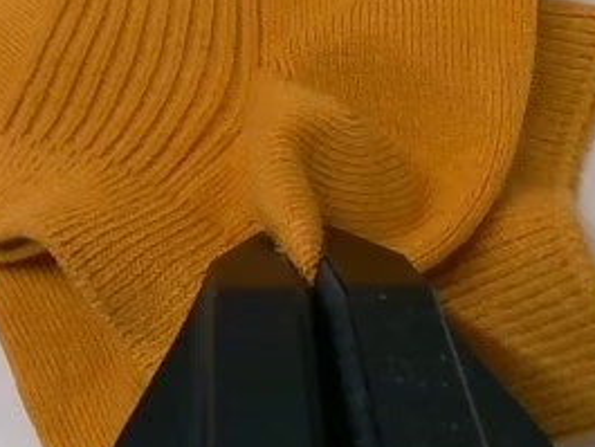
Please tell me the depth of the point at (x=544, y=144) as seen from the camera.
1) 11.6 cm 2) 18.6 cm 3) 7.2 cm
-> 1
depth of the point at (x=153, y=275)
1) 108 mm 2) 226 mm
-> 1
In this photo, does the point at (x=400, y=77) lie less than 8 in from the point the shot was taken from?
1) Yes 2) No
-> 1
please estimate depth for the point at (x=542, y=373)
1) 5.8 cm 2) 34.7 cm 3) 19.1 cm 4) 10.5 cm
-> 4
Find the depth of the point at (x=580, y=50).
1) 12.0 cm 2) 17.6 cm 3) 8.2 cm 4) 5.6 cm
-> 1
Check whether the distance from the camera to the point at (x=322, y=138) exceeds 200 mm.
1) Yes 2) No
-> 2
